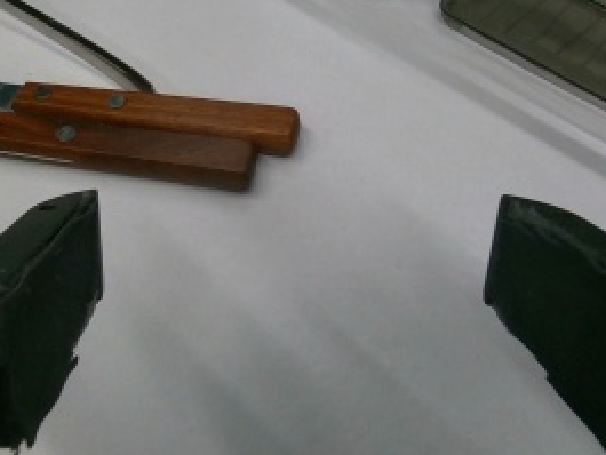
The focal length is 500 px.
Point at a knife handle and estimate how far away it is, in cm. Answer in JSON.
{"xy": [264, 124], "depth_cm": 16.1}
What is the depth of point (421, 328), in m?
0.130
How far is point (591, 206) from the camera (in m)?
0.154
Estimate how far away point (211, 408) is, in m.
0.118
